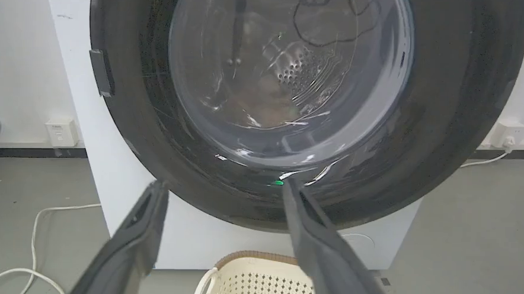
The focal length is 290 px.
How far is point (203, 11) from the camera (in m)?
0.394
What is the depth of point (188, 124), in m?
0.457
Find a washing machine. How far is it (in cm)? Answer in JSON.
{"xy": [264, 74], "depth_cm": 44.9}
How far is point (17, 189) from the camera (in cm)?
97.7
